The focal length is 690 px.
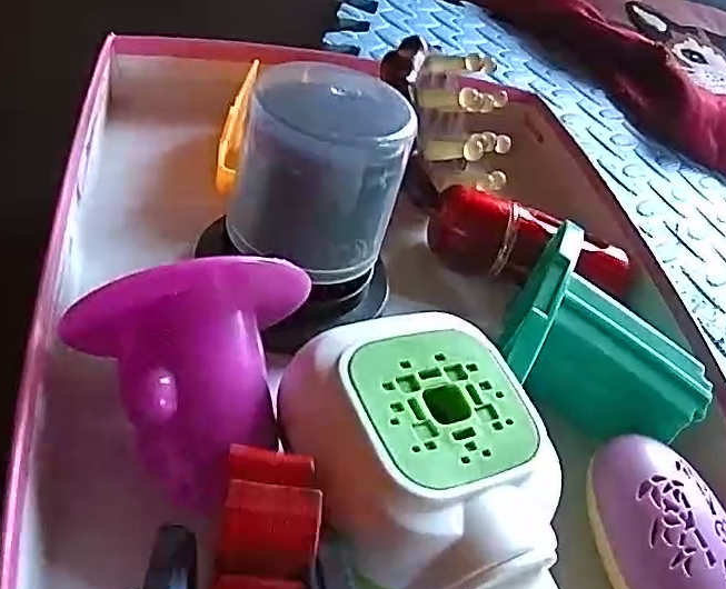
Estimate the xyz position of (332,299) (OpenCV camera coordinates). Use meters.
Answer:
(-0.008, 0.001, 0.183)

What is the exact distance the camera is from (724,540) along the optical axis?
5.70 inches

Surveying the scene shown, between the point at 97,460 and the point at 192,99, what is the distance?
6.31 inches

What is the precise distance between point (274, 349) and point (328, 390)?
55mm

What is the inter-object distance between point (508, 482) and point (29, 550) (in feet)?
0.30

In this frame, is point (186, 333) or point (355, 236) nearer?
point (186, 333)

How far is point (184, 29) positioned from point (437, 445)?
310mm

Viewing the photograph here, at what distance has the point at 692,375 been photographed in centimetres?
17.5

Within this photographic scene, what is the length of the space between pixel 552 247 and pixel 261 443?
0.10 m

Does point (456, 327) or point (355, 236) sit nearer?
point (456, 327)

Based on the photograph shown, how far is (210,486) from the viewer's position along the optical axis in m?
0.13

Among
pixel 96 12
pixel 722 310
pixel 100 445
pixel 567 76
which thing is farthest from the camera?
pixel 567 76

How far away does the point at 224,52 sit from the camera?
0.823ft

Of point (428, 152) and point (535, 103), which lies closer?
point (428, 152)

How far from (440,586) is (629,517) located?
6.2 cm

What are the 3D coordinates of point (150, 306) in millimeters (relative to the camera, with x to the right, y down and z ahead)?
(-44, 2, 136)

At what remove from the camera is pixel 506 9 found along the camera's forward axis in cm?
48.2

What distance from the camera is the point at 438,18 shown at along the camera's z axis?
0.44m

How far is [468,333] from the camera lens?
149 mm

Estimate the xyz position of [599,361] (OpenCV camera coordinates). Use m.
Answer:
(0.063, 0.016, 0.172)

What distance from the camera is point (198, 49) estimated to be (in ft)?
0.81

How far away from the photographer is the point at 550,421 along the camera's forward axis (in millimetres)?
186

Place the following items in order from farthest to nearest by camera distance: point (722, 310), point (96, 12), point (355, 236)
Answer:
1. point (96, 12)
2. point (722, 310)
3. point (355, 236)
